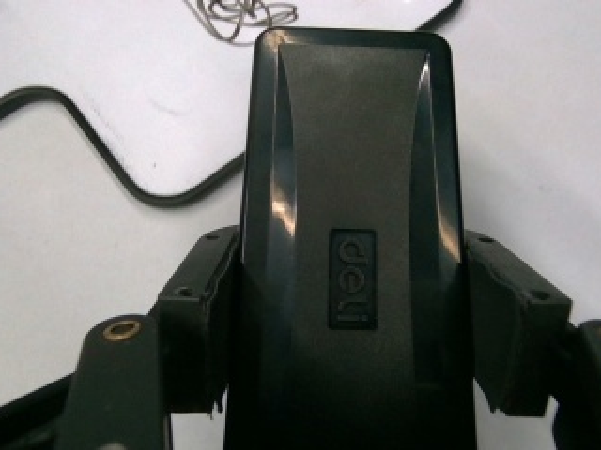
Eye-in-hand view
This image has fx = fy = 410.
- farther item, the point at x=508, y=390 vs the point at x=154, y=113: point at x=154, y=113
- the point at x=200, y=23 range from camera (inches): 6.6
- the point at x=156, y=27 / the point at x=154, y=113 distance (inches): 1.7
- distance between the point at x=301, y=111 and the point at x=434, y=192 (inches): 1.2
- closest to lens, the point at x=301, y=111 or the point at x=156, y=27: point at x=301, y=111
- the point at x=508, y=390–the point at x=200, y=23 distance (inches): 6.6
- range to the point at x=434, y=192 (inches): 3.2
